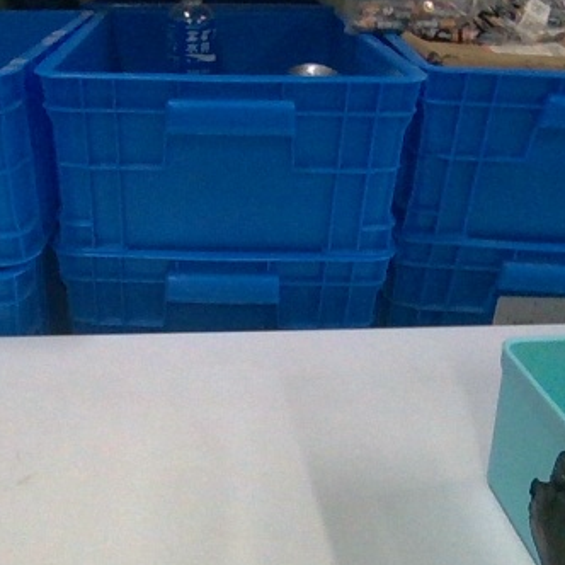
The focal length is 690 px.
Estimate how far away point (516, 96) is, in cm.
58.9
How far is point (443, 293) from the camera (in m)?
0.689
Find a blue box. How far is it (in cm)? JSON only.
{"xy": [138, 290], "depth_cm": 64.2}
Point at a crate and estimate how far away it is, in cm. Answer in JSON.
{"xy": [251, 157], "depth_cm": 57.8}
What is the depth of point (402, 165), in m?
0.654
